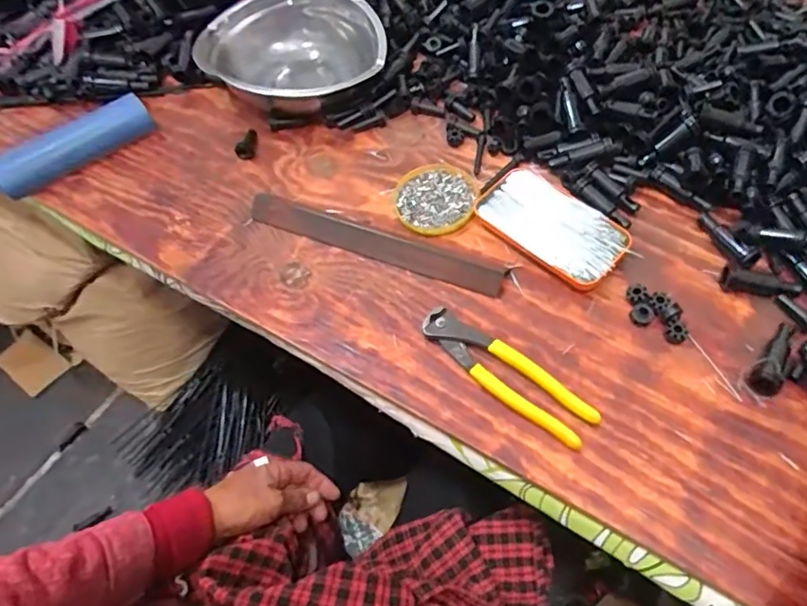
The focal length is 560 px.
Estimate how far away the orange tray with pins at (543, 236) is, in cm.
54.3
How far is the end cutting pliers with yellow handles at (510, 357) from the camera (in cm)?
47.0
